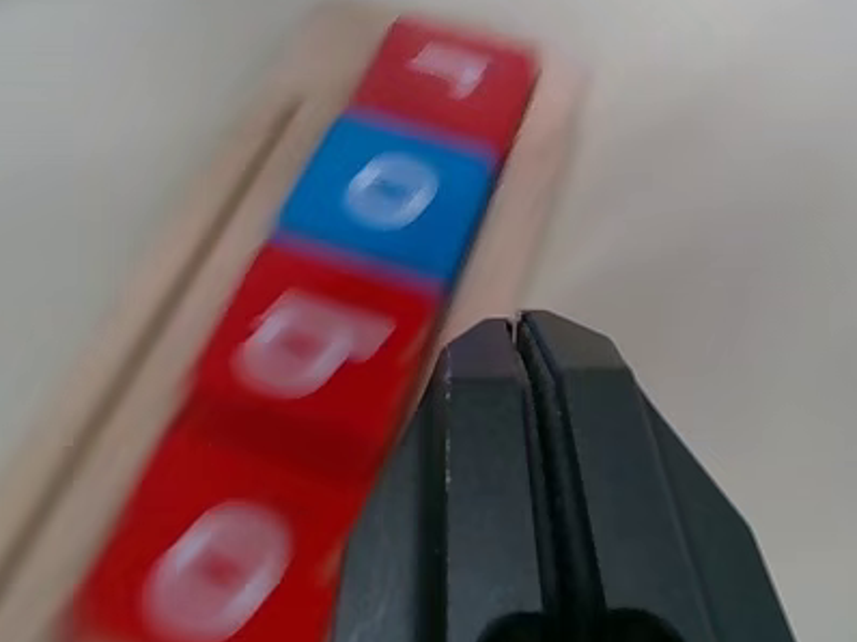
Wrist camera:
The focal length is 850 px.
Query: check: width of the blue block @ (392, 197) < 1 centimetre?
Result: No
Query: How wide do my fingers need to spread to hold the red block @ (436, 78), in centimetres? No need to be exact.
Result: 3
Query: What's the 3D distance the blue block @ (392, 197) to the red block @ (436, 78), in centimetres? No need to be exact.
Result: 3
Query: Camera-to-blue block @ (392, 197) range, in centimetres? No need to be exact.
Result: 14
Query: distance from camera to the red block @ (436, 78), in centimetres? No need to be exact.
Result: 16
